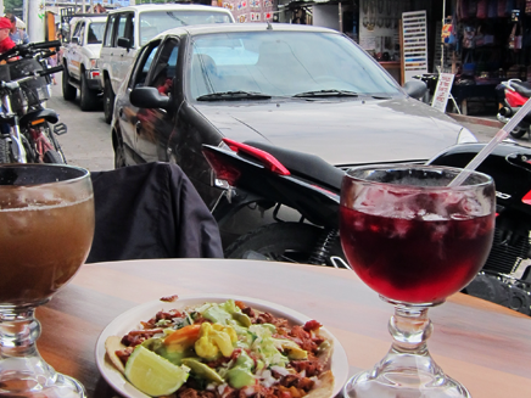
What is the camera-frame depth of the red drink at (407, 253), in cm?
98.6
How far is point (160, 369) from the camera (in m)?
0.975
